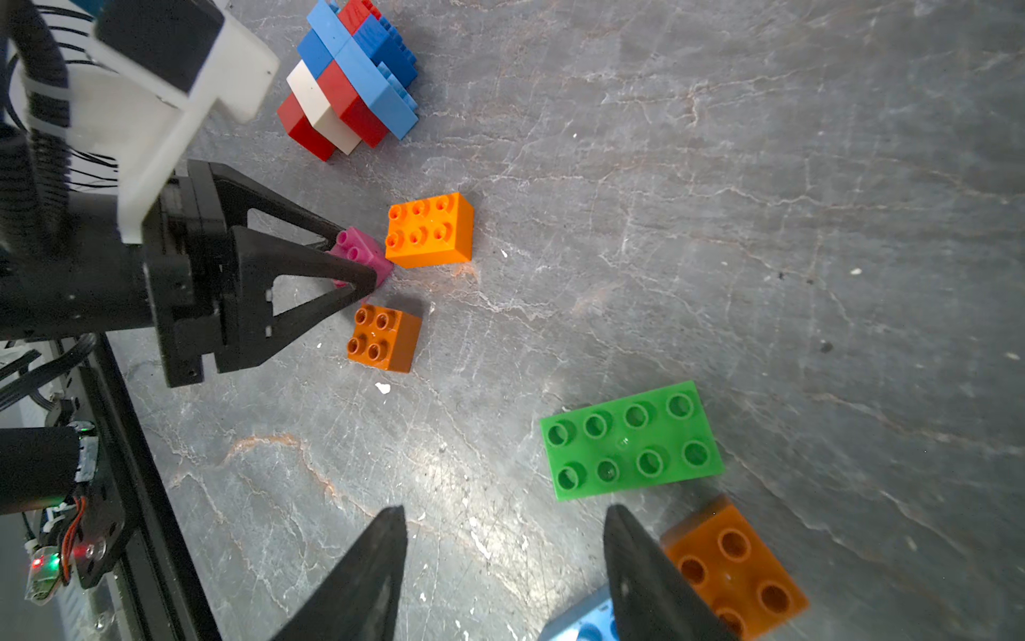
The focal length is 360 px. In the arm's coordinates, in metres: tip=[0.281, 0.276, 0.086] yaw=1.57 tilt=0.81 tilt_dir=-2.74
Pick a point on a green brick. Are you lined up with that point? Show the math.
Green brick: pixel (631, 442)
Where the gripper would land if lowered vertically: (557, 490)
Offset right in the image ~ 0.029 m
Offset up in the image ~ 0.018 m
Image right, in the arm's axes = (cos(yaw), sin(yaw)) = (cos(1.57), sin(1.57)) = (0.001, 1.000)
Image up, in the arm's axes = (-sin(yaw), cos(yaw)) = (-1.000, 0.001)
Move = offset right * image right + offset up * image up = 0.029 * (0.001, 1.000) + 0.018 * (-1.000, 0.001) = (-0.018, 0.029) m
Target = tip + move = (0.281, 0.276) + (-0.018, 0.029) = (0.263, 0.305) m
Distance to move = sqrt((-0.018)**2 + 0.029**2) = 0.034 m
Lined up (within 0.02 m)? 0.034 >= 0.02, so no
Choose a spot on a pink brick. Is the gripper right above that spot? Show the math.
Pink brick: pixel (367, 254)
Where the gripper would land if lowered vertically: (557, 490)
Offset right in the image ~ -0.119 m
Offset up in the image ~ 0.119 m
Image right, in the arm's axes = (cos(yaw), sin(yaw)) = (cos(1.57), sin(1.57)) = (0.001, 1.000)
Image up, in the arm's axes = (-sin(yaw), cos(yaw)) = (-1.000, 0.001)
Move = offset right * image right + offset up * image up = -0.119 * (0.001, 1.000) + 0.119 * (-1.000, 0.001) = (-0.119, -0.119) m
Target = tip + move = (0.281, 0.276) + (-0.119, -0.119) = (0.162, 0.157) m
Distance to move = sqrt((-0.119)**2 + (-0.119)**2) = 0.168 m
Lined up (within 0.02 m)? 0.168 >= 0.02, so no
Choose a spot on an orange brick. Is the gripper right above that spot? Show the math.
Orange brick: pixel (430, 231)
Where the gripper would land if lowered vertically: (557, 490)
Offset right in the image ~ -0.070 m
Offset up in the image ~ 0.122 m
Image right, in the arm's axes = (cos(yaw), sin(yaw)) = (cos(1.57), sin(1.57)) = (0.001, 1.000)
Image up, in the arm's axes = (-sin(yaw), cos(yaw)) = (-1.000, 0.001)
Move = offset right * image right + offset up * image up = -0.070 * (0.001, 1.000) + 0.122 * (-1.000, 0.001) = (-0.122, -0.070) m
Target = tip + move = (0.281, 0.276) + (-0.122, -0.070) = (0.159, 0.206) m
Distance to move = sqrt((-0.122)**2 + (-0.070)**2) = 0.141 m
Lined up (within 0.02 m)? 0.141 >= 0.02, so no
